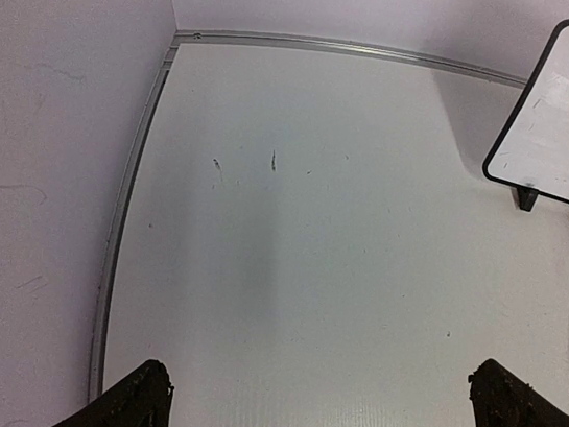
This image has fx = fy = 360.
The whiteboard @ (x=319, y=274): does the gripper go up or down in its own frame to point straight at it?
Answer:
down
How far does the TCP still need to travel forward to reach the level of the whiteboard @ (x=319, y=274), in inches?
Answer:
approx. 8.6in
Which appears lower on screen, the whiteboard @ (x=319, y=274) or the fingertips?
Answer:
the fingertips
